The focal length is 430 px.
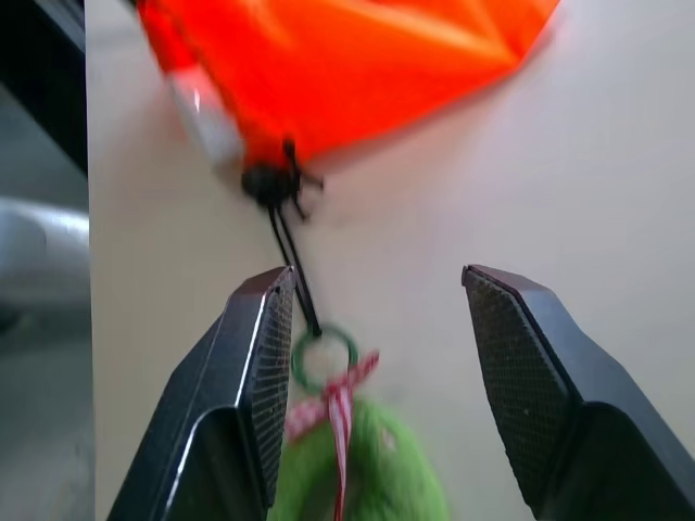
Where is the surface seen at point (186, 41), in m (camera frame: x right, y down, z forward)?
(-0.059, -0.082, 0.161)

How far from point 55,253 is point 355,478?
12.28 inches

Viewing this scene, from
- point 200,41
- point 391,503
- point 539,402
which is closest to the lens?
point 539,402

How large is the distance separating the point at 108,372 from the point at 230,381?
4.12 inches

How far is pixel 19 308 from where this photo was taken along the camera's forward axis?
0.991 feet

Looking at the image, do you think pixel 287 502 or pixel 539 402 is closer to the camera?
pixel 539 402

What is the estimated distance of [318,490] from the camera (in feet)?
0.404

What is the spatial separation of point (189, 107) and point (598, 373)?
0.524ft

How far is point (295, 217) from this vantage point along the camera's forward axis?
0.168 meters

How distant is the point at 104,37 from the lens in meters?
0.228

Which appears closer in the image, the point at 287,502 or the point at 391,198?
the point at 287,502

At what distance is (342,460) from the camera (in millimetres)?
121

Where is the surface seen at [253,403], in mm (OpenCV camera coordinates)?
(-13, 21, 63)

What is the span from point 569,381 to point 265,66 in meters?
0.148

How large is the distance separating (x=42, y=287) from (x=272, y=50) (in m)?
0.267

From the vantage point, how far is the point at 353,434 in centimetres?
12.7

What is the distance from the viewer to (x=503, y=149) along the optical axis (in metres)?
0.181

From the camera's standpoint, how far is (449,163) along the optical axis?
17.8cm

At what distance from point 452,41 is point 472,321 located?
136 mm

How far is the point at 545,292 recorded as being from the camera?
0.077 metres

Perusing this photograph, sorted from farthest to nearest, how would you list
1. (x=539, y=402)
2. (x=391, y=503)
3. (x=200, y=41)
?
(x=200, y=41) → (x=391, y=503) → (x=539, y=402)

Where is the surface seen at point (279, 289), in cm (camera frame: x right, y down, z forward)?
(-1.3, 0.6, 9.0)
